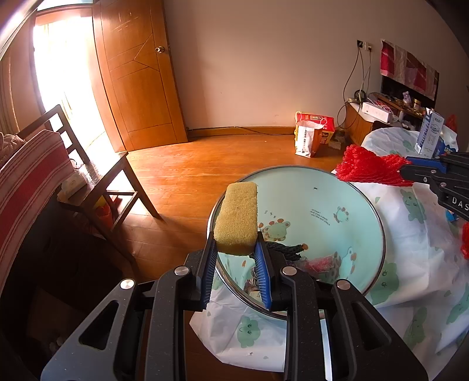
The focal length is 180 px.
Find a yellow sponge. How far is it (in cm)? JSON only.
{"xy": [235, 232], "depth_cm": 11.4}
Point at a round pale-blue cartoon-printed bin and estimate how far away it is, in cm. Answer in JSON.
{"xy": [305, 207], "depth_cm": 30.8}
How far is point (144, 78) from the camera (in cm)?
123.6
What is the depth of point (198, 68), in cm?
129.9
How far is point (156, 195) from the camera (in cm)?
118.6
